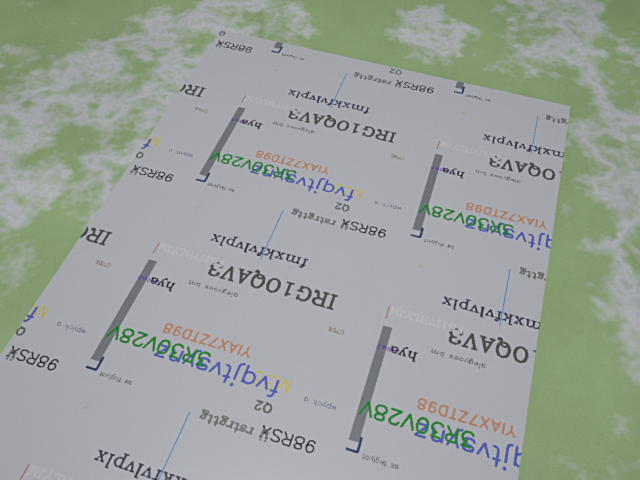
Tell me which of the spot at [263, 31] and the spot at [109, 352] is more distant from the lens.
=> The spot at [263, 31].
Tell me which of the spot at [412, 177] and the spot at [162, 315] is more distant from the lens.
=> The spot at [412, 177].
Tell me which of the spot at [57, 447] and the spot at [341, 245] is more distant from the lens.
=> The spot at [341, 245].
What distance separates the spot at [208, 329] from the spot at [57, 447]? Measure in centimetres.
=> About 7.3 centimetres.
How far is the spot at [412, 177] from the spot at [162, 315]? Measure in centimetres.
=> About 14.2 centimetres.
